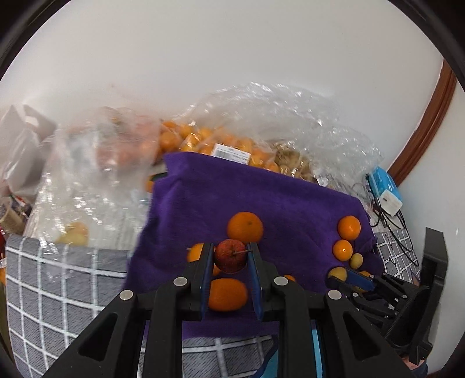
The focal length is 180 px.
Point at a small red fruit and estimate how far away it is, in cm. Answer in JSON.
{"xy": [230, 252], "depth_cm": 10.8}
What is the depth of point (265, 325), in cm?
12.7
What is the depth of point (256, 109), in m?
0.27
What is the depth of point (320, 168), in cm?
29.3
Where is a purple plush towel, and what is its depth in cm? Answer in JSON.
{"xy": [202, 190], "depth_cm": 22.2}
